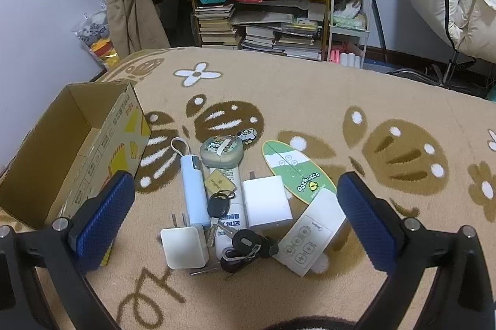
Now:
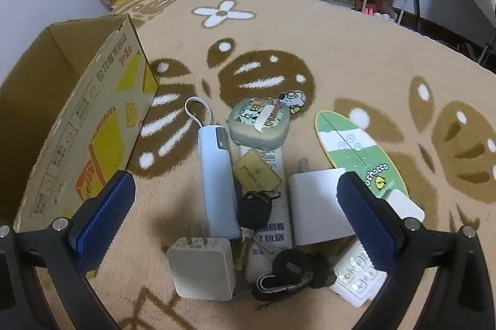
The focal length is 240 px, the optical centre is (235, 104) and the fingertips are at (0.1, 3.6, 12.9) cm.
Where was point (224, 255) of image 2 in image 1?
[197, 230]
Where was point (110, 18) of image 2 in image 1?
[117, 83]
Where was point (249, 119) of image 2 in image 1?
[213, 148]
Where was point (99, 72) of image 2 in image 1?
[114, 119]
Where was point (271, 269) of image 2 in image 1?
[231, 244]
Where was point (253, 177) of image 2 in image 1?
[217, 185]
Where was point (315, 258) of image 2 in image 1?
[265, 239]
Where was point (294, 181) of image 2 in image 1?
[245, 185]
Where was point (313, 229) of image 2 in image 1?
[258, 215]
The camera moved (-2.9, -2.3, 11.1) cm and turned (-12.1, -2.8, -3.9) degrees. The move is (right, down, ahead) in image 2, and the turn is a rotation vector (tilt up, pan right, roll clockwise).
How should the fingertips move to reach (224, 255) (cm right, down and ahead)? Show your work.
Match in image 1: (197, 230)
Lens distortion: significant, but it mostly cancels in the depth
Corrected for the turn = (197, 230) rotated by (12.1, 2.8, 3.9) degrees = (205, 168)
Disparity in y = 168 − 255 = -87 px
Pixels from centre = 168 − 104 = 64 px
Depth = (focal length × move down − pixels from centre × move ahead) ÷ disparity = (240 × (-2.3) − 64 × 11.1) ÷ (-87) = (-552 − 710.4) ÷ (-87) = -1262.4 ÷ (-87) = 14.5 cm
Right of the camera ≈ -0.8 cm
Down from the camera ≈ 10.7 cm
Offset = (right, down, depth) − fingertips = (-0.8, 10.7, 14.5) − (0.1, 3.6, 12.9) = (-0.9, 7.1, 1.6) cm
Between the fingers? no
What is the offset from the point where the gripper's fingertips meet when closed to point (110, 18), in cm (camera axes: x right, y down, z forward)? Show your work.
Match in image 1: (117, 83)
Lens distortion: too large to triangulate
Estimated depth ≈ 20.9 cm
Right of the camera ≈ -12.7 cm
Down from the camera ≈ -8.7 cm
Offset = (right, down, depth) − fingertips = (-12.7, -8.7, 20.9) − (0.1, 3.6, 12.9) = (-12.8, -12.3, 8.0) cm
Between the fingers? no
